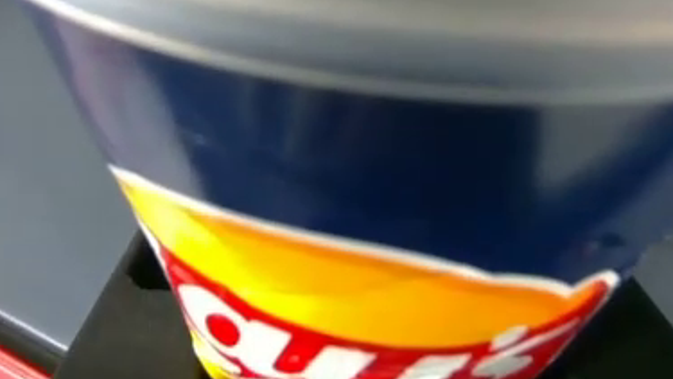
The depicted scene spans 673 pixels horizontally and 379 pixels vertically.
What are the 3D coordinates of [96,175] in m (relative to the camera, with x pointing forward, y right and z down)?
(0.249, -0.103, -0.006)

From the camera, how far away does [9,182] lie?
0.802 ft

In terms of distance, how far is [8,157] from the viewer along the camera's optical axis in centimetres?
25.1

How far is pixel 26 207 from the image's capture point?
239 mm

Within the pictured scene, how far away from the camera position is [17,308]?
0.218 metres

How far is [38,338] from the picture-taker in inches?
8.42

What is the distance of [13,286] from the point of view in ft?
0.727

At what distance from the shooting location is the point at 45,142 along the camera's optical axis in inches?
10.05

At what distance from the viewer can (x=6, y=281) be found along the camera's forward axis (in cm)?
22.3

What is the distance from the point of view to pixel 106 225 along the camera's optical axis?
238 millimetres
